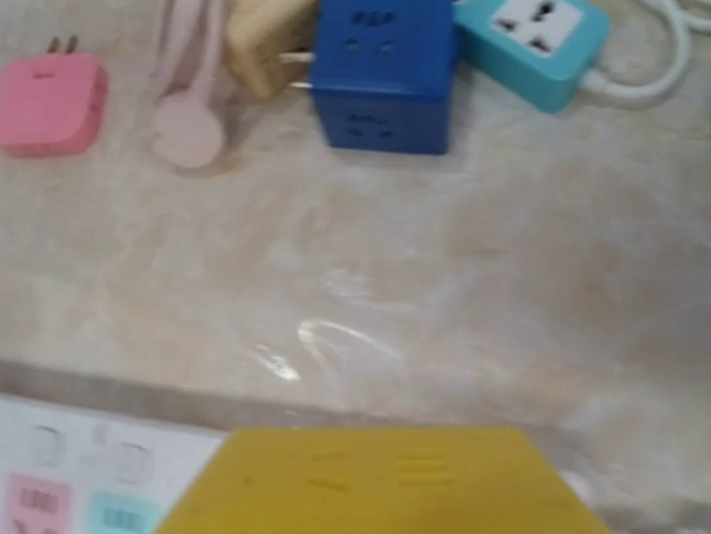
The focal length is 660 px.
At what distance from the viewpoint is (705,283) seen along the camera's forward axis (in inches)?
11.19

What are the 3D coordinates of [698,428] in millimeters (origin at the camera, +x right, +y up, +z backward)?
(152, -72, -268)

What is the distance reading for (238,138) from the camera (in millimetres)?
329

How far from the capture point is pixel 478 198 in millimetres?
307

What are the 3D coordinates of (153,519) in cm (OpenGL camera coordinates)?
(-8.3, -10.2, -25.4)

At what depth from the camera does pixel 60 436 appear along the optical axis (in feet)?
0.877

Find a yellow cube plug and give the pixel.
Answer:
(387, 502)

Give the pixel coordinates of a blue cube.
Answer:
(385, 68)

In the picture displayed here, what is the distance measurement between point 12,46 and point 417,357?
304 mm

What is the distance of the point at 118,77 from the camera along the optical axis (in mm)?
349

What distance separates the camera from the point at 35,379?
308 millimetres

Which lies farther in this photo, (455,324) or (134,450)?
(455,324)

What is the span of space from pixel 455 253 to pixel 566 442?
9.8 cm

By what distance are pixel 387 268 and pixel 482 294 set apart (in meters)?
0.045

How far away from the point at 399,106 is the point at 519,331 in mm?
111

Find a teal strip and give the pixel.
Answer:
(504, 16)

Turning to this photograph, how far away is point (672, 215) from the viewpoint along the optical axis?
11.58 inches

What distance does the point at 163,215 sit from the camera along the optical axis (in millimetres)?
323

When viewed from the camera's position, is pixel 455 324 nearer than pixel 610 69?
Yes

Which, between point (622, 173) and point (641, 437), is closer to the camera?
point (641, 437)
